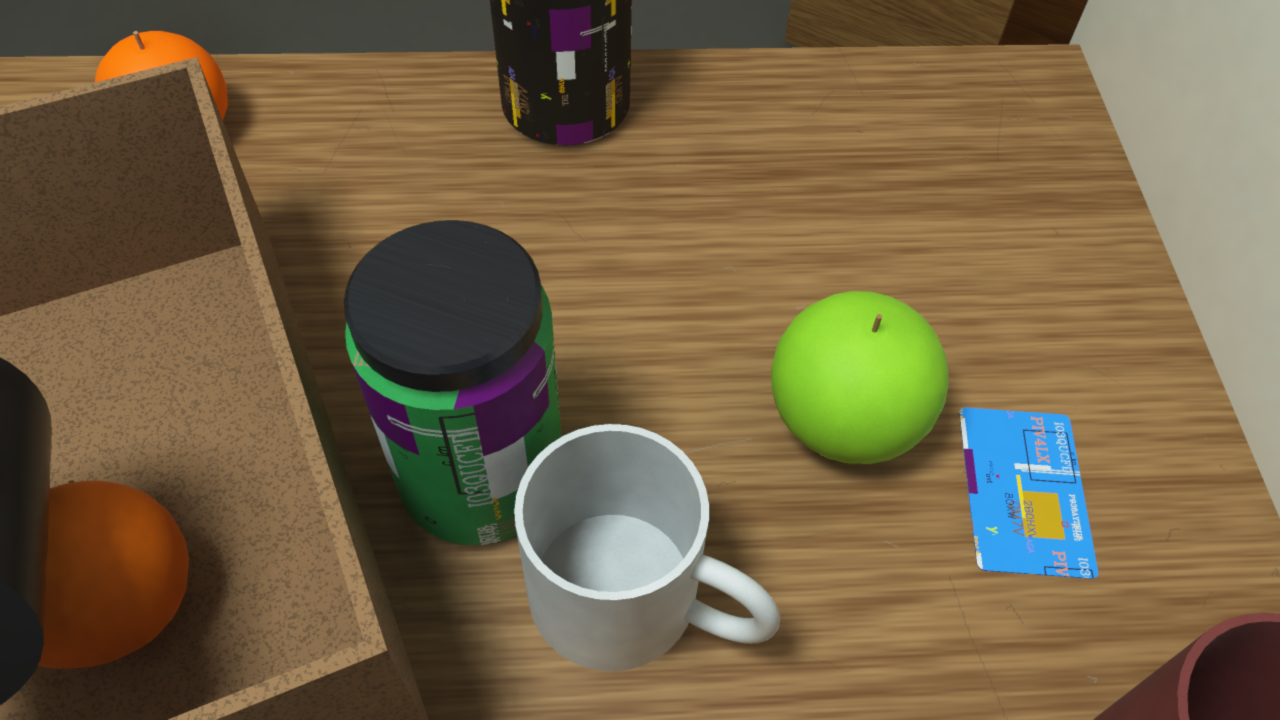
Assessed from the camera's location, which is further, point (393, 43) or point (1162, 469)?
point (393, 43)

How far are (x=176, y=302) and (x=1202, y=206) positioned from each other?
53.3 centimetres

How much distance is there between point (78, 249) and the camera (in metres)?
0.530

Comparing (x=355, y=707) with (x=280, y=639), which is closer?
(x=355, y=707)

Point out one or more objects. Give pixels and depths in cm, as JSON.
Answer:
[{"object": "mug", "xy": [624, 540], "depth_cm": 47.8}, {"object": "card", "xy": [1026, 494], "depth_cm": 49.9}]

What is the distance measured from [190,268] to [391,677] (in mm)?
306

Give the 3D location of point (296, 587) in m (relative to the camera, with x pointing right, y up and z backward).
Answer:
(-0.149, -0.099, -0.463)

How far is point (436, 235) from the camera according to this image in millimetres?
399

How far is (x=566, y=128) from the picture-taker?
1.985 ft

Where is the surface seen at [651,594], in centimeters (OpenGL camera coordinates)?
(0.4, -8.5, -38.7)

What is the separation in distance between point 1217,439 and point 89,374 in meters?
0.553

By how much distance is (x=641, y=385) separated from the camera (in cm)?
53.0

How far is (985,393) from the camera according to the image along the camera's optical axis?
1.744ft

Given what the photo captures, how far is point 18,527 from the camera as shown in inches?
13.17

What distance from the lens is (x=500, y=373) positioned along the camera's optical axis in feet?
1.243

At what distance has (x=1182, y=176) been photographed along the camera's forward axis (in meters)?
0.570

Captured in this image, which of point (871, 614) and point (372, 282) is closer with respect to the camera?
point (372, 282)

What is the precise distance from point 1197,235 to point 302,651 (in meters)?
0.485
